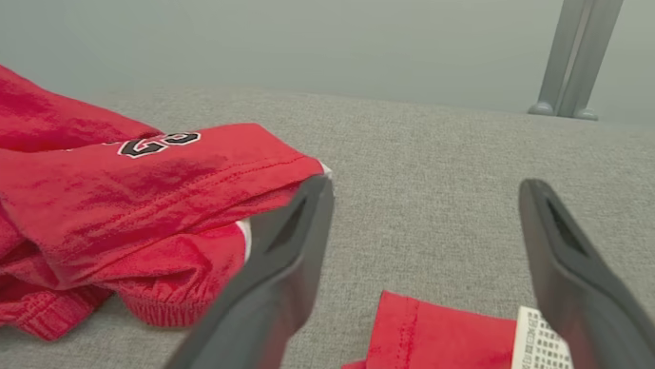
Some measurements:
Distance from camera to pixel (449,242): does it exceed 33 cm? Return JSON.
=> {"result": false}
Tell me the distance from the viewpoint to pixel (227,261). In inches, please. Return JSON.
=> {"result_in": 9}
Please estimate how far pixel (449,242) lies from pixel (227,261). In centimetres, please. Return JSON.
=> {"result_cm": 12}
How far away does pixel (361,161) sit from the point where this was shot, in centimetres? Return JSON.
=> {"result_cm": 32}
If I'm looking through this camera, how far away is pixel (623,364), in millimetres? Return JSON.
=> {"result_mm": 60}
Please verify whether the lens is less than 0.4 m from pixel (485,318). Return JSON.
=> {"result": true}
